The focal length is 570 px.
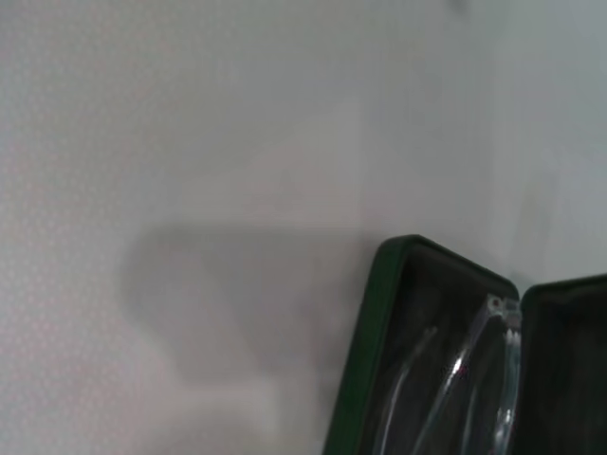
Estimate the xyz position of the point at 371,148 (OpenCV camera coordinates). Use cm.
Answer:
(2.5, -3.3, 23.6)

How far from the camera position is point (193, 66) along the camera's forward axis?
19.6cm

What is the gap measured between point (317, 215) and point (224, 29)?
2.92 inches

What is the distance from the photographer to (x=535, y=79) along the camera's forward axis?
29.9cm

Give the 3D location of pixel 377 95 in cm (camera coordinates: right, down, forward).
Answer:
(2.8, -5.6, 24.1)

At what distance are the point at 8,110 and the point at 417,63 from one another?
6.57 inches

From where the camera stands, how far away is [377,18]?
9.61 inches

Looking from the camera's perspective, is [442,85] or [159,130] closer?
[159,130]

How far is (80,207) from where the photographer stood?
6.69 inches

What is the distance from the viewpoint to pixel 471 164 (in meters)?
0.265

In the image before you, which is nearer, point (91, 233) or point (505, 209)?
point (91, 233)

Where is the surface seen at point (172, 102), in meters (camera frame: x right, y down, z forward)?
(-0.046, -0.042, 0.191)

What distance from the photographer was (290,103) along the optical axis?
217 mm

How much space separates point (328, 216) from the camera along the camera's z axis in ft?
0.714

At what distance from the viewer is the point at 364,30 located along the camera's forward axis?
0.240 metres

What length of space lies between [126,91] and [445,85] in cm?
14.6

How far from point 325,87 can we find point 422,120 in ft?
0.169

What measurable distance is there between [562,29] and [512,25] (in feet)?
0.134

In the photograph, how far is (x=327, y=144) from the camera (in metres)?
0.225

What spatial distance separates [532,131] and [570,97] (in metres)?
0.041
